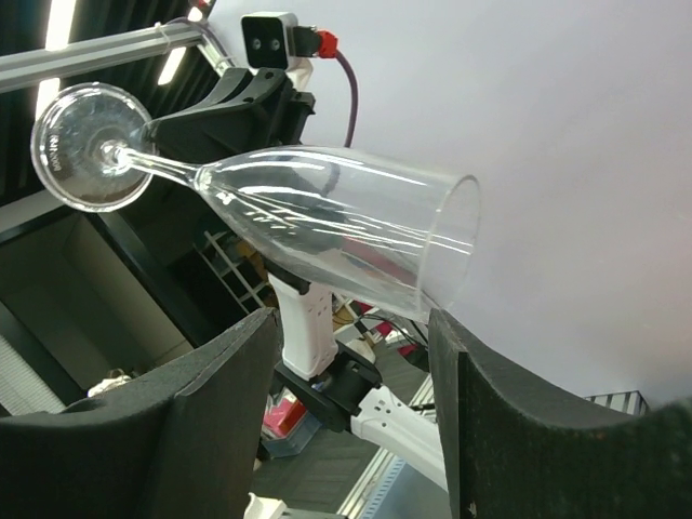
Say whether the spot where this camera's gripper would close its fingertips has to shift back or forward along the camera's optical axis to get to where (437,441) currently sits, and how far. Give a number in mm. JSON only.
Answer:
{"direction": "forward", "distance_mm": 411}

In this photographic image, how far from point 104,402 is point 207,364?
2.2cm

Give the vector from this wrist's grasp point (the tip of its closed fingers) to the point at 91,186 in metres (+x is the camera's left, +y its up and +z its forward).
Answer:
(0.144, 0.060, 0.117)

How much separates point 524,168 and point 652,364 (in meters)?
0.357

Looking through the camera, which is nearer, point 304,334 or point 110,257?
point 304,334

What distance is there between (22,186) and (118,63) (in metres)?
3.382

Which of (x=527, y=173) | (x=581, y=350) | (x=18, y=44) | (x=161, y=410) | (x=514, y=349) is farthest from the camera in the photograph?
(x=18, y=44)

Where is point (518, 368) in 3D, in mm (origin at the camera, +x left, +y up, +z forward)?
(-35, -22, 93)

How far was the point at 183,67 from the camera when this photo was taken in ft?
11.601

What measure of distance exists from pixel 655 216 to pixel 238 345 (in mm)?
618

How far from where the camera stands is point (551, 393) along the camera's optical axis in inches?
3.10

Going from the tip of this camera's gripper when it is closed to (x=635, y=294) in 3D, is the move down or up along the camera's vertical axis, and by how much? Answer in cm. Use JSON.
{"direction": "down", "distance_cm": 3.1}

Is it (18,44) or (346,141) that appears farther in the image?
(18,44)

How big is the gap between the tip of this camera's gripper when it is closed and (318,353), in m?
0.452

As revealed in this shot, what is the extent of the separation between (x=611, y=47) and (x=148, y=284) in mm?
4073

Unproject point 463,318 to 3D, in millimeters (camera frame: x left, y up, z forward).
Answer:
(-216, -108, 844)

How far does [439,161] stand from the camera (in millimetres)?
703

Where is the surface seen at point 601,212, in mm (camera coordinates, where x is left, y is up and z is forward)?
(-340, 62, 598)

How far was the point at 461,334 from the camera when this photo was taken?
0.115 metres

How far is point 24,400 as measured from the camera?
128.24 inches

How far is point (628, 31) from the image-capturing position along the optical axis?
0.481 metres

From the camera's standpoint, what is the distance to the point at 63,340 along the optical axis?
143.99 inches

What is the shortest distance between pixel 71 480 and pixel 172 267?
4.867 meters

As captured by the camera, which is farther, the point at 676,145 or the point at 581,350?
the point at 581,350

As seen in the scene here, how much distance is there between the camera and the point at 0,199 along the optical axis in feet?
11.150

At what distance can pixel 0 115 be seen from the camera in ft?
9.001

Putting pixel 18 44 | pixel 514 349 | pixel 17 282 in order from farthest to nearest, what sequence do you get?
pixel 17 282, pixel 18 44, pixel 514 349
